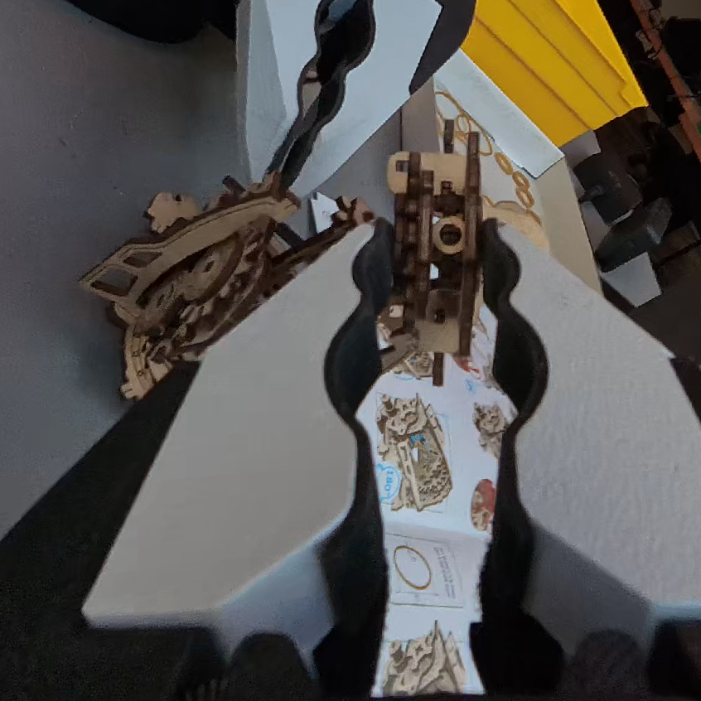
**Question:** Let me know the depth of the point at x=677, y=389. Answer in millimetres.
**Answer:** I'd estimate 85 mm.

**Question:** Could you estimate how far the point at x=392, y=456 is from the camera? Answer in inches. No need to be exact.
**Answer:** Depth: 10 in.

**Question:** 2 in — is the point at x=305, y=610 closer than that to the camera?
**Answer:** nope

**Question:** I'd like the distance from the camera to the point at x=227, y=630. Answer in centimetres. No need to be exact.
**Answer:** Roughly 7 cm.

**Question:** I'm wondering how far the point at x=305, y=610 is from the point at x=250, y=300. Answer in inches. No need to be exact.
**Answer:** 4 in

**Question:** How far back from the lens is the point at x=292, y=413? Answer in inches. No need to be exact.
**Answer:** Somewhere near 4 in.

